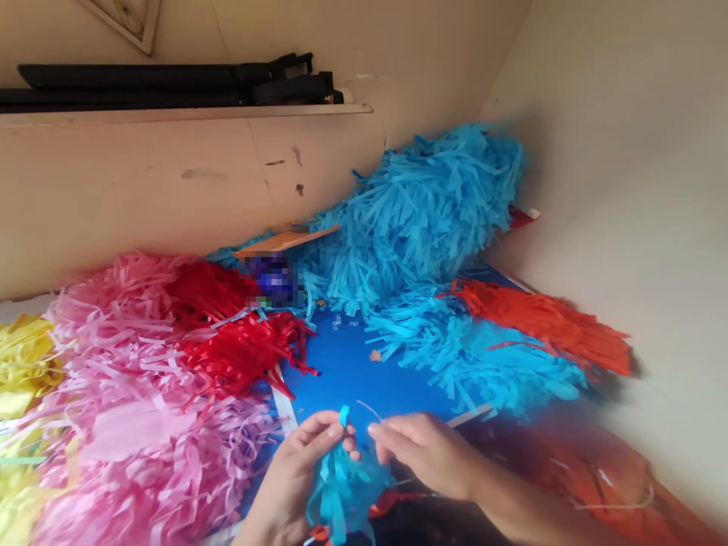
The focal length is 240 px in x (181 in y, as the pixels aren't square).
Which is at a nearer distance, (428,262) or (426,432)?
(426,432)

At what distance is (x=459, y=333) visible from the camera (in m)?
0.472

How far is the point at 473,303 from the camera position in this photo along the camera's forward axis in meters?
0.509

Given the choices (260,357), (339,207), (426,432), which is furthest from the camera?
(339,207)

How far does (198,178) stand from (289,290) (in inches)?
13.02

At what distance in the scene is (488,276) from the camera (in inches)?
24.97

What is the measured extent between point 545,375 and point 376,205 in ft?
1.633

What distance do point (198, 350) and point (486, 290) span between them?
589 mm

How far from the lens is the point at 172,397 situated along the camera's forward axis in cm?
33.7

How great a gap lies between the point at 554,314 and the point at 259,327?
0.590 m

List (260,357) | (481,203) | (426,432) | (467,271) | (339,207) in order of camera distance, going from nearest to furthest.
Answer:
(426,432)
(260,357)
(481,203)
(339,207)
(467,271)

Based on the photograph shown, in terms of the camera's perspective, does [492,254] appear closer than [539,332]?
No

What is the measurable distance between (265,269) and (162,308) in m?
0.224

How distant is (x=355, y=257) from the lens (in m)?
0.489

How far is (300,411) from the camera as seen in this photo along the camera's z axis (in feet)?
1.199

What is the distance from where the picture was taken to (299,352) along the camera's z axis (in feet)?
1.441

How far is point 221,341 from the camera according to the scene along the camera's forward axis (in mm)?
395

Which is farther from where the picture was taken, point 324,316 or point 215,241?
point 215,241

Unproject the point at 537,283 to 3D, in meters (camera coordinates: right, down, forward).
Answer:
(0.406, 0.032, 0.598)

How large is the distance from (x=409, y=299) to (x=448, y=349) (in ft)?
0.466

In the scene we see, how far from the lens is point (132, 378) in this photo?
0.339 metres

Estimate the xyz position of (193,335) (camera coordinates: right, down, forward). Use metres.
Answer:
(-0.332, 0.163, 0.441)

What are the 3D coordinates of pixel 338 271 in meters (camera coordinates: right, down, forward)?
(-0.056, -0.003, 0.503)
